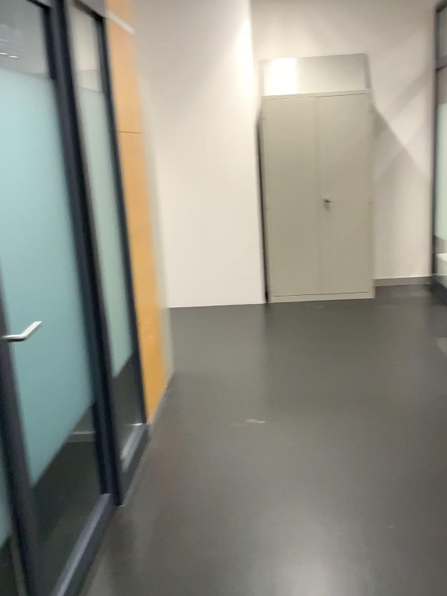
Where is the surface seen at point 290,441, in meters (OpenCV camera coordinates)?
(0.34, 0.73, 3.39)

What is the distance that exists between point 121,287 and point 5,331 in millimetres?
1189

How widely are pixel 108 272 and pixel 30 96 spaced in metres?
0.92

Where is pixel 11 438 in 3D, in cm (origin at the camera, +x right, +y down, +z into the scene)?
(-55, 37, 176)

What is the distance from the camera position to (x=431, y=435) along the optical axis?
3330 millimetres

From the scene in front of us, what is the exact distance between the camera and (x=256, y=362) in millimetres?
4536

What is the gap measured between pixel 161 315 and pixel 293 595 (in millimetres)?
2013

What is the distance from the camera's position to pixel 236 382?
13.9 feet

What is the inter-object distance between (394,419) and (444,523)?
1.01m

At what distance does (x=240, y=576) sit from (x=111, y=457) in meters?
0.76

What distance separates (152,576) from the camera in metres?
2.37

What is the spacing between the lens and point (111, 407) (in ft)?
9.15

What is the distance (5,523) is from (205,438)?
5.70 feet

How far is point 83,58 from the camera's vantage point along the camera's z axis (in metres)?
3.03

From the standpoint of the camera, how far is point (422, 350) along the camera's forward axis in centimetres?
464

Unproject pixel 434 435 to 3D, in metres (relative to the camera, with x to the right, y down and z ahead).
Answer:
(1.07, 0.69, 3.33)

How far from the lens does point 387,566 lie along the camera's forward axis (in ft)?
7.63

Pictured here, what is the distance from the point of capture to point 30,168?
2071 mm
